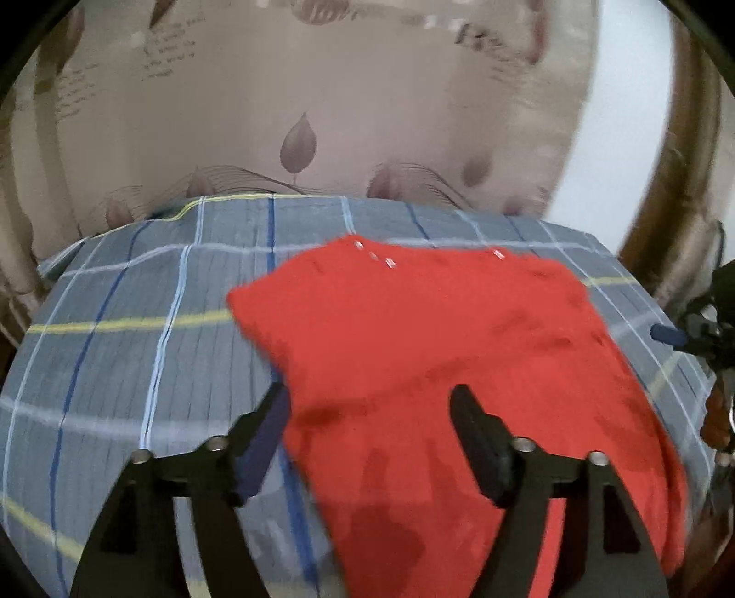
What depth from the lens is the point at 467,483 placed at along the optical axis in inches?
5.70

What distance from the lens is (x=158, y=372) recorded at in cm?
17.3

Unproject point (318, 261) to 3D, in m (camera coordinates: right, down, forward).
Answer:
(-0.050, -0.050, 0.285)

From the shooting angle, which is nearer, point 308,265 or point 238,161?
point 308,265

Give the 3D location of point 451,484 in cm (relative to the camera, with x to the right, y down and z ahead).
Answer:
(5.1, 10.7, 14.4)

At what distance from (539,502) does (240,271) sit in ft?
0.96

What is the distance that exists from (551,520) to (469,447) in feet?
0.45

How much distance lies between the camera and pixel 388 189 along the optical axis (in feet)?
1.40

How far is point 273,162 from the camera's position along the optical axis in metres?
0.35

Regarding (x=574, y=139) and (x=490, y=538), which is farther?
(x=574, y=139)

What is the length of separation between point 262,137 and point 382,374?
1.144ft

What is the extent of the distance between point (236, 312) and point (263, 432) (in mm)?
164

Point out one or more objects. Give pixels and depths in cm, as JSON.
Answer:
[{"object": "grey plaid cloth", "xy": [137, 331], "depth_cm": 19.4}, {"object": "small red garment", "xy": [437, 349], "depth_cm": 22.2}]

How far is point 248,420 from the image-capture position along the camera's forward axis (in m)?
0.08

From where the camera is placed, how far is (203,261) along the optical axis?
265mm

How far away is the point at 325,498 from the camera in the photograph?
130 mm

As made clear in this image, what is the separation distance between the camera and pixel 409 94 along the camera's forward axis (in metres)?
0.31

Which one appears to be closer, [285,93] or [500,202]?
[285,93]
